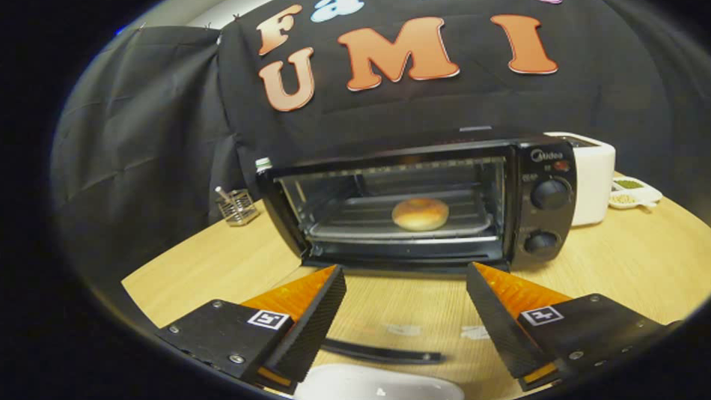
Q1. What depth does the camera see pixel x=271, y=198 at?
A: 55 cm B: 22 cm C: 35 cm D: 87 cm
A1. C

Q2. What depth does the camera see pixel x=395, y=39 at?
A: 29 cm B: 13 cm C: 20 cm D: 43 cm
A2. D

Q3. What depth does the camera see pixel x=324, y=55 at?
A: 120 cm B: 55 cm
A3. B

Q4. What depth does the camera see pixel x=438, y=126 at?
A: 173 cm B: 34 cm C: 59 cm D: 101 cm
A4. C

Q5. What depth does the camera see pixel x=325, y=237 at?
A: 16 cm B: 25 cm C: 39 cm
A5. C

